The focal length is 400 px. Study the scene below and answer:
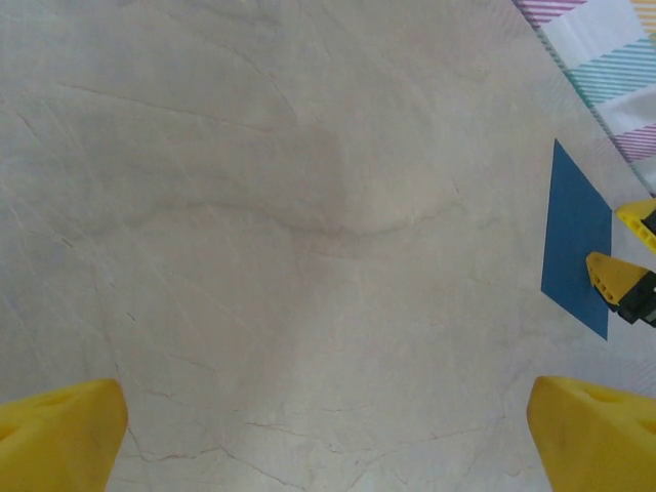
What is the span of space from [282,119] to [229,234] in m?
0.076

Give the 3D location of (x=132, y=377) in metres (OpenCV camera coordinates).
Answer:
(-0.080, 0.055, 0.170)

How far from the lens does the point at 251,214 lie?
8.37 inches

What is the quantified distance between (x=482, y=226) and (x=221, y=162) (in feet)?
0.801

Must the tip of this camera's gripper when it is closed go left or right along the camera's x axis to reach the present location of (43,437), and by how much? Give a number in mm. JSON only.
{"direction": "left", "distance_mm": 48}

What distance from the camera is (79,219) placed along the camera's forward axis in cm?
16.3

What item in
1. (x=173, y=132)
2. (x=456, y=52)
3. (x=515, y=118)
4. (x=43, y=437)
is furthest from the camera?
(x=515, y=118)

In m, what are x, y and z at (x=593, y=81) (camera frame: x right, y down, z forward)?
(0.374, -0.228, 0.547)

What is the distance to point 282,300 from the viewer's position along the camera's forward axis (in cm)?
21.9

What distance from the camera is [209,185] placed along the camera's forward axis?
7.86 inches

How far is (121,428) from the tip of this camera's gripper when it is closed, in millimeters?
48

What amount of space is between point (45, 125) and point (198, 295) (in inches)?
3.70

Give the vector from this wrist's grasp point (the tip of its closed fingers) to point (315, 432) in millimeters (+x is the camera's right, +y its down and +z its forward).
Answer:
(-5, 68, 132)

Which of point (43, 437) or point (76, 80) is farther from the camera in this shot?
point (76, 80)

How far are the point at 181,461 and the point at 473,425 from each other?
0.768 feet

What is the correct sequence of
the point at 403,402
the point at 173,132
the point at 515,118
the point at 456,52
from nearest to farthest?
the point at 173,132, the point at 403,402, the point at 456,52, the point at 515,118

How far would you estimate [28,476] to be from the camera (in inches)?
2.55

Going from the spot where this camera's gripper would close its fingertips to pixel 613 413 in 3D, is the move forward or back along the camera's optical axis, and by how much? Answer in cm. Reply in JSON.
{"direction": "back", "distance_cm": 2.2}

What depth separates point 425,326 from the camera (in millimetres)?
292

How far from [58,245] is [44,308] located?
2.5 cm

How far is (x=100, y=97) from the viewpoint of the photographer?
17.3 cm

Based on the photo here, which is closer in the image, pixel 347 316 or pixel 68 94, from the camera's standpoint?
pixel 68 94

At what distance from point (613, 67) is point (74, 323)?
2.160 ft

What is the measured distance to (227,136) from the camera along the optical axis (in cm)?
20.8

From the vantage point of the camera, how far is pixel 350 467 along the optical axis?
237 mm

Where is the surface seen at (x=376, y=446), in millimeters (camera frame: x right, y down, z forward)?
(34, 125, 252)

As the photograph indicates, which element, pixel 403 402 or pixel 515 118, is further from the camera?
pixel 515 118
